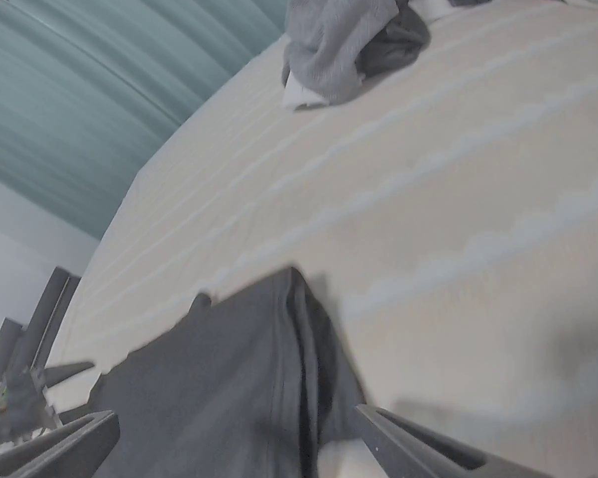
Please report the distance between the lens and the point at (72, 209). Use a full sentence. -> The picture puts the point at (72, 209) at a depth of 5.8 feet.
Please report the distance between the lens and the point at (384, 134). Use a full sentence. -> The picture puts the point at (384, 134) at a depth of 0.7 feet.
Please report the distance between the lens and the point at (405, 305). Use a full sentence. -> The picture puts the point at (405, 305) at a depth of 0.4 feet.
